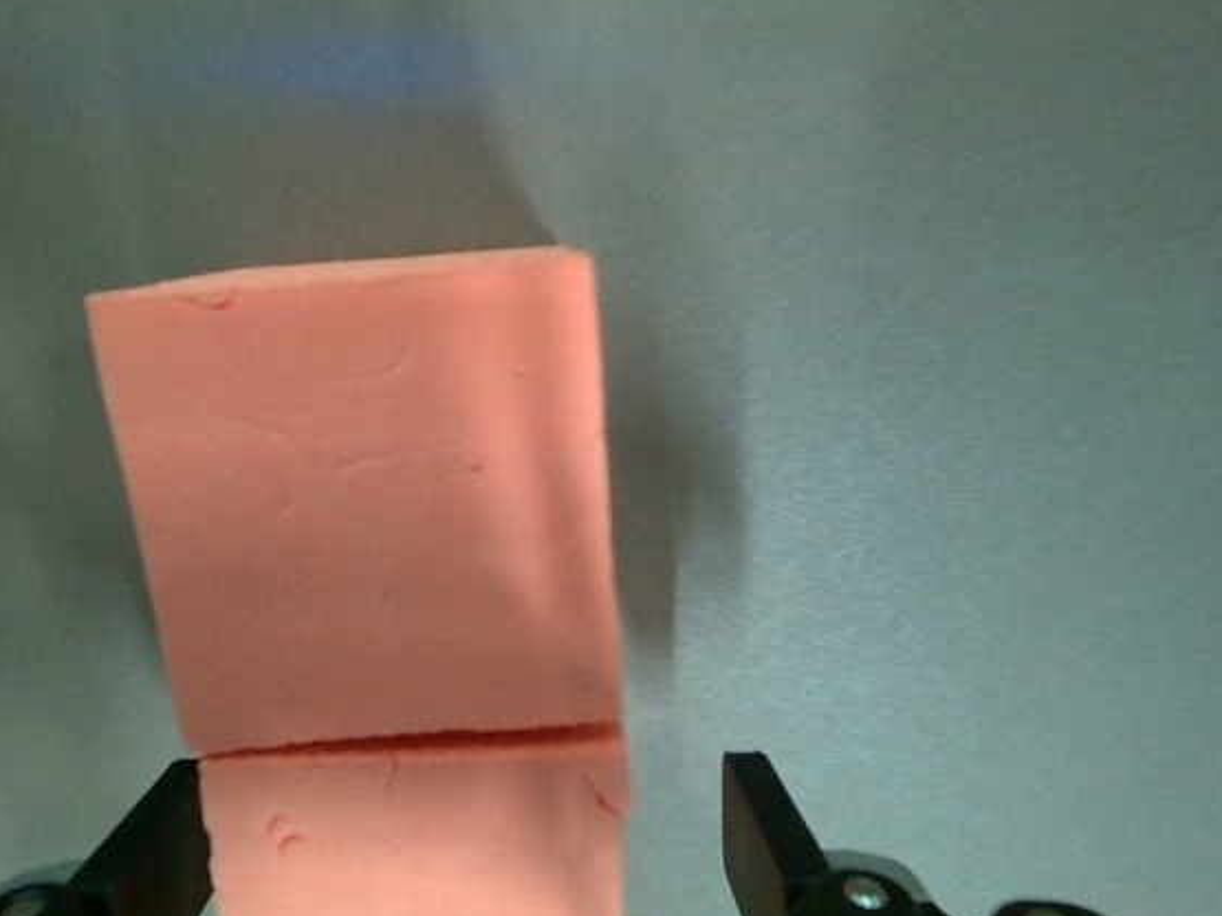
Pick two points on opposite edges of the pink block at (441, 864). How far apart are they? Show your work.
Actual size ≈ 5.8 cm
Endpoints: (214, 878), (620, 853)
Size in the image = √((620 − 214)² + (878 − 853)²) = 407 px
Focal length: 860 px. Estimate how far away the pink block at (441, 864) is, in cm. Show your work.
Distance = focal length × actual size / size in the image = 860 × 5.8 / 407 = 12.3 cm
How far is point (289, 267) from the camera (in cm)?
14.7
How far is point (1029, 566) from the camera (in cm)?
17.1
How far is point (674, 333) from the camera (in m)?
0.161
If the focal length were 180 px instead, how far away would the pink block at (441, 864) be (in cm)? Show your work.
Distance = focal length × actual size / size in the image = 180 × 5.8 / 407 = 2.6 cm
